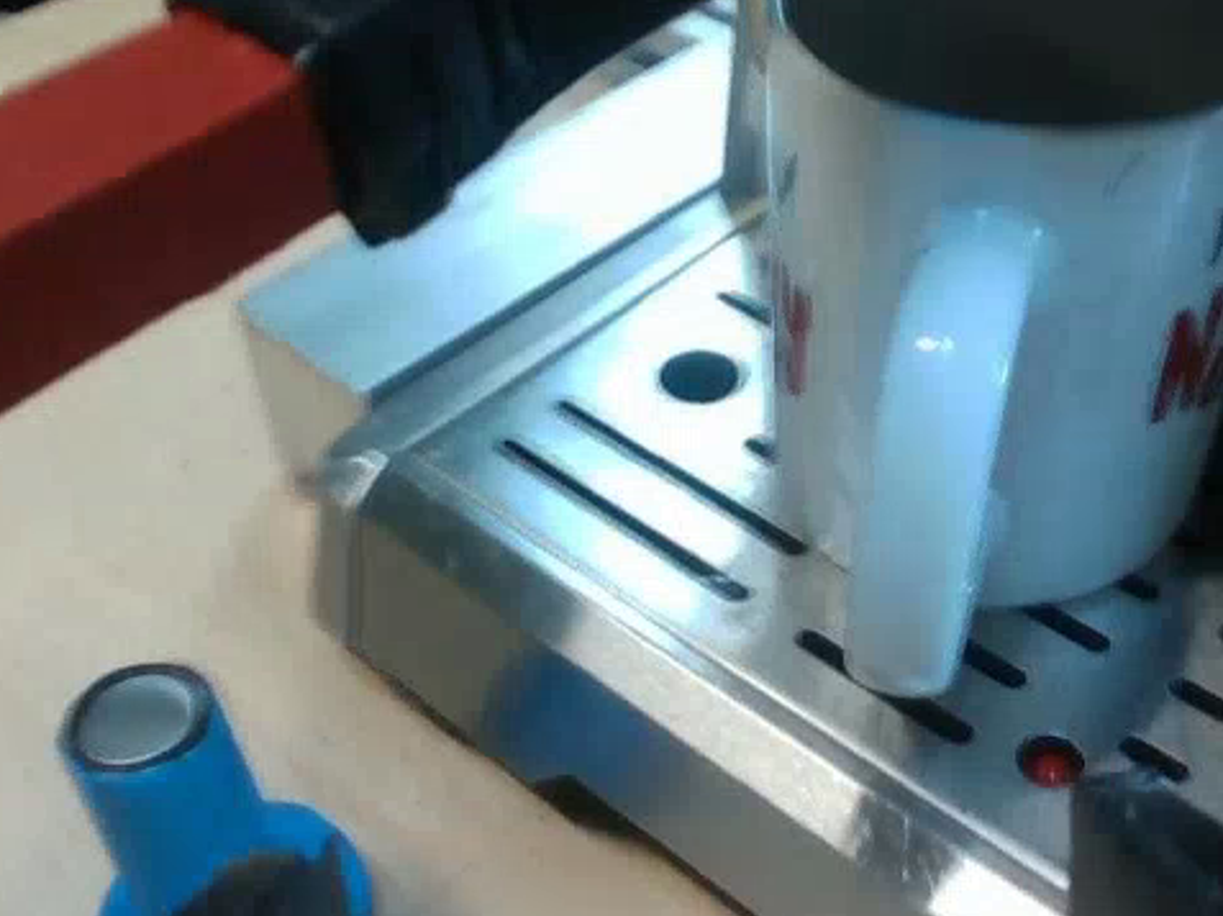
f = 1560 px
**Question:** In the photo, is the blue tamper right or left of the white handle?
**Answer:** left

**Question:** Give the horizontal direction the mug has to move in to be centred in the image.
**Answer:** left

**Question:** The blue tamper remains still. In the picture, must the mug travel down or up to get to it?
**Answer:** down

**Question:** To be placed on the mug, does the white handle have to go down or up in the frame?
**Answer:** up

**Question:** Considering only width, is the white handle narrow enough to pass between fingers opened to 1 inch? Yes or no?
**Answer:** Yes.

